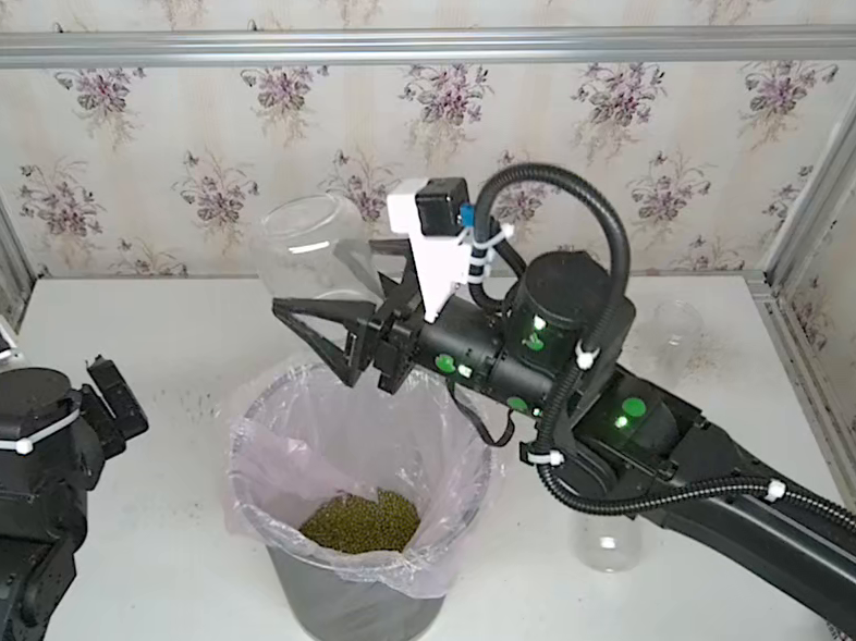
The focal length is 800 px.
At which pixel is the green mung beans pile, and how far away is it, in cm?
(380, 520), 92.5 cm
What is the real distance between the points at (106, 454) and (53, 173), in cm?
63.9
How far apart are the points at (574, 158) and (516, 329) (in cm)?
71.3
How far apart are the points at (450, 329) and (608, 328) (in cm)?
11.9
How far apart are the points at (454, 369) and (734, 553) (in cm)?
21.2
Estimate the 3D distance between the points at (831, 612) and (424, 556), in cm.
29.4
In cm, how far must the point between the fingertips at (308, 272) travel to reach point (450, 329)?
12.2
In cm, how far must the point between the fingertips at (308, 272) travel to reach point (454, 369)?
13.5
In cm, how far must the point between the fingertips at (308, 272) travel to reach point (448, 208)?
14.2
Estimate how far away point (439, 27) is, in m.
0.99
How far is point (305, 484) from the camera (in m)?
0.84
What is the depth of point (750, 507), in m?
0.47
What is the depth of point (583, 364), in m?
0.46
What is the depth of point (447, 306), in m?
0.55
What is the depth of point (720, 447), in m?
0.50
